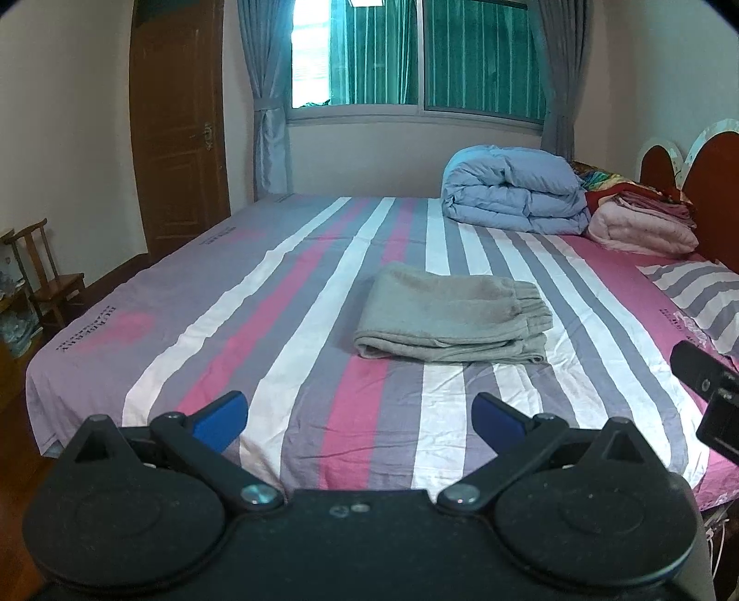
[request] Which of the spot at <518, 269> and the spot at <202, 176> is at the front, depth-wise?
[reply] the spot at <518, 269>
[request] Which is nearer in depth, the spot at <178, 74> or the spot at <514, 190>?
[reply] the spot at <514, 190>
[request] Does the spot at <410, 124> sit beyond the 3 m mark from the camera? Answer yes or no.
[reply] no
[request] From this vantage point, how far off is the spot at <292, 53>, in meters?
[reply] 1.50 m
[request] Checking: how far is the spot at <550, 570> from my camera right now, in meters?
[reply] 0.04 m
